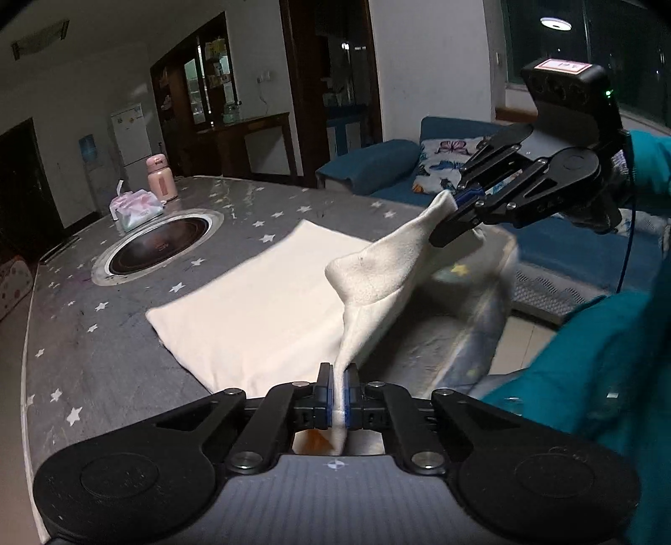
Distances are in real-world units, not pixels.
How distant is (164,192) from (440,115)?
167.4 cm

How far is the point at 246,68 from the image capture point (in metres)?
2.34

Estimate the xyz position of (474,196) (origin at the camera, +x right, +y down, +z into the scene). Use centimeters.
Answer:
(10.4, -7.5, 21.3)

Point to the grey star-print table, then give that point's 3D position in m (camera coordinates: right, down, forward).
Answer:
[104,335], at (-0.317, 0.055, 0.334)

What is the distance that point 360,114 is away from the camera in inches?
125.61

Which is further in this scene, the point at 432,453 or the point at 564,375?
the point at 564,375

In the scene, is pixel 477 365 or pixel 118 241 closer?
pixel 477 365

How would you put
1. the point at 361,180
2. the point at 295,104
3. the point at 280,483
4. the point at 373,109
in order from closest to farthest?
the point at 280,483 < the point at 361,180 < the point at 373,109 < the point at 295,104

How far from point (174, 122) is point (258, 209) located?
14.544 ft

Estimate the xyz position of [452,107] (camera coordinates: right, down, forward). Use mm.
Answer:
(712, -1162, 1577)

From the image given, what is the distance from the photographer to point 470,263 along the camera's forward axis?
0.37m

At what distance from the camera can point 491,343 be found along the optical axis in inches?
12.25

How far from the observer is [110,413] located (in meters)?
0.23

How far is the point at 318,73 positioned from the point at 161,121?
3.09m

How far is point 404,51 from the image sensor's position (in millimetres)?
1521

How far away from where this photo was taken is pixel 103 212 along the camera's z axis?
11.314 ft

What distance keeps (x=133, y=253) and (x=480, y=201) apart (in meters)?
0.64

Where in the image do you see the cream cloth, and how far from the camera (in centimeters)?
(261, 310), 33.1 centimeters

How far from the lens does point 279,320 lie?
0.32m
